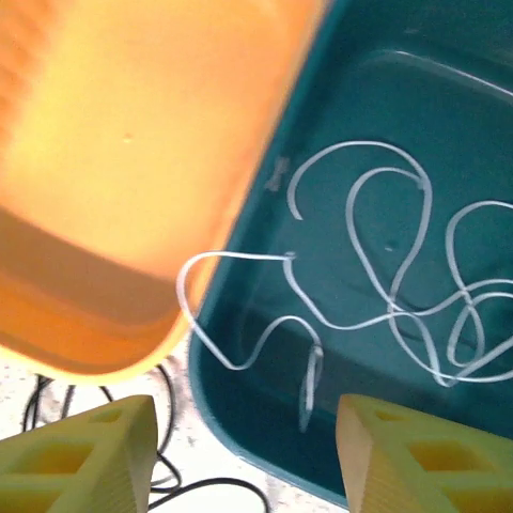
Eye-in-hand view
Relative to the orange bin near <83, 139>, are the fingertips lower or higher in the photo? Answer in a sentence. The fingertips are lower in the photo.
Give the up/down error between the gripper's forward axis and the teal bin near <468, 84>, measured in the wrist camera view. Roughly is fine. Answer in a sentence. In the end effector frame, the vertical misalignment between the approach axis and the teal bin near <468, 84> is 58 millimetres up.
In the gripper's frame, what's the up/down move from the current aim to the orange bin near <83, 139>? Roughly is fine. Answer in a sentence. Relative to where the jaws point in the wrist view, the orange bin near <83, 139> is 27 millimetres up.
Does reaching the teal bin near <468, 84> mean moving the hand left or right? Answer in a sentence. The side of the gripper that the teal bin near <468, 84> is on is the right.
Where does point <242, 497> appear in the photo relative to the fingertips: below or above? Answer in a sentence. In the photo, point <242, 497> is below the fingertips.
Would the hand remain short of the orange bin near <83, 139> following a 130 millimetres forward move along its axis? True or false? True.
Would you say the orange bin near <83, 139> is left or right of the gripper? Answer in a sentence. To reach the orange bin near <83, 139>, the hand has to go left.
